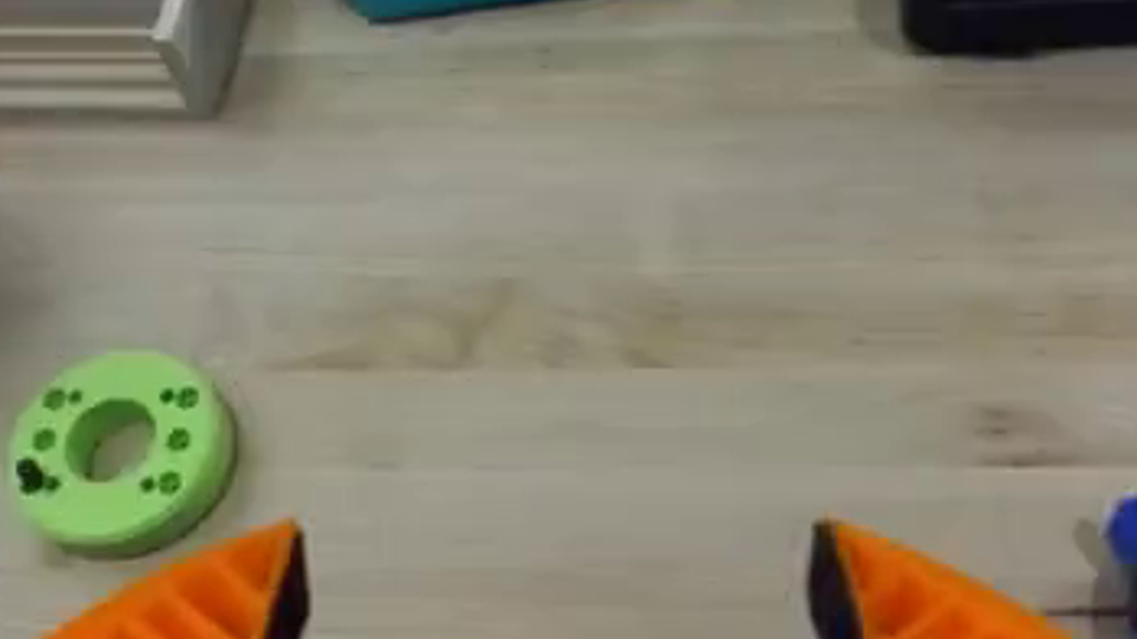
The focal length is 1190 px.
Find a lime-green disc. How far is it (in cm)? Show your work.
Pixel: (109, 516)
Opposite edges: (11, 454), (232, 454)
Span in pixels = 232 − 11 = 221 px
Actual span ≈ 9.1 cm
Depth = focal length × actual span ÷ span in pixels = 1190 × 9.1 ÷ 221 = 49.0 cm
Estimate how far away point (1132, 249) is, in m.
0.488
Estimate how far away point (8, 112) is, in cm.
58.7
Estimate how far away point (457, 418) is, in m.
0.490
